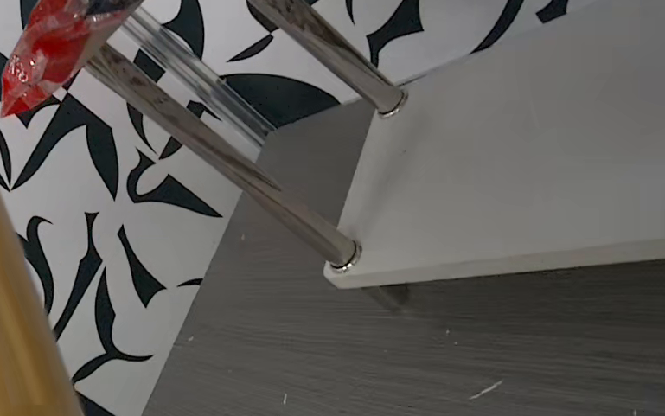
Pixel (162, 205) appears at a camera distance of 85.1 cm.
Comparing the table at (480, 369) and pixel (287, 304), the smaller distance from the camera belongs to the table at (480, 369).
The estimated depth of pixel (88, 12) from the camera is 22.9 cm.
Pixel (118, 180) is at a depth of 80.3 cm.
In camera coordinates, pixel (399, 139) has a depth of 57.3 cm.
